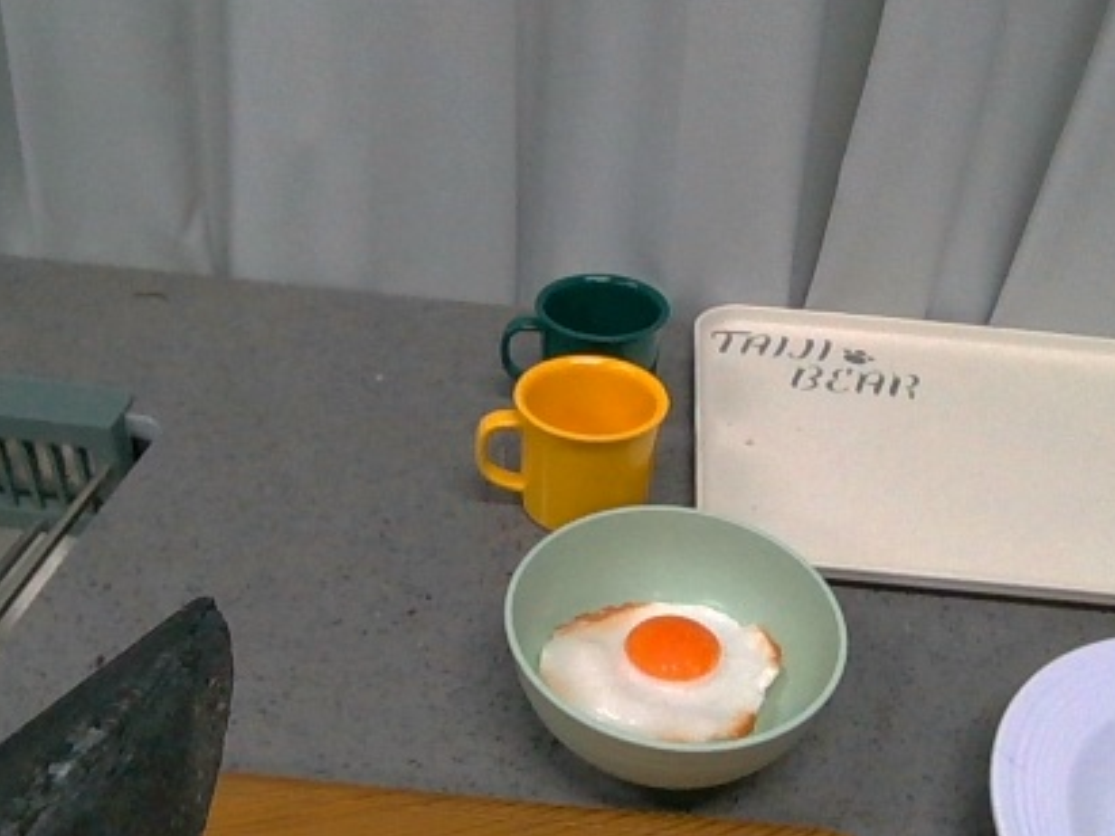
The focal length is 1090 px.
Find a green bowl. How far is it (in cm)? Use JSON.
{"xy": [625, 555], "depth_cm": 47.9}
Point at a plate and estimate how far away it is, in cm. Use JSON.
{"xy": [1083, 826], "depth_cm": 39.3}
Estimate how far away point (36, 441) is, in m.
0.62
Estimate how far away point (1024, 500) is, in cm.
59.8
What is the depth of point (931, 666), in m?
0.49
